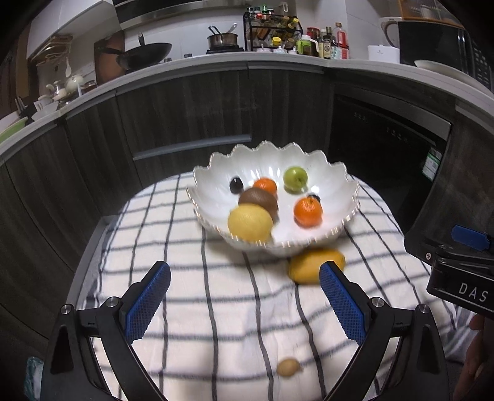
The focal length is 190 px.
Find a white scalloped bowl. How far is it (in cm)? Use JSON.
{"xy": [213, 201], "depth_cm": 33.5}
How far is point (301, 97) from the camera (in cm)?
73.4
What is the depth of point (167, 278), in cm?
10.0
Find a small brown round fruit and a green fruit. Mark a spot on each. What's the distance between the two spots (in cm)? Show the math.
Small brown round fruit: at (289, 366), depth ~ 13.3 cm
Green fruit: at (295, 177), depth ~ 34.5 cm
Offset in the image plane ~ 21.9 cm
Depth offset = 34.5 - 13.3 = 21.2 cm
Distance = sqrt(offset in the image plane**2 + depth offset**2) = sqrt(21.9**2 + 21.2**2) = 30.5 cm
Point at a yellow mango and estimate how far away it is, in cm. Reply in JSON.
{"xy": [304, 266], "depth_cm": 22.1}
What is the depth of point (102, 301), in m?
0.20
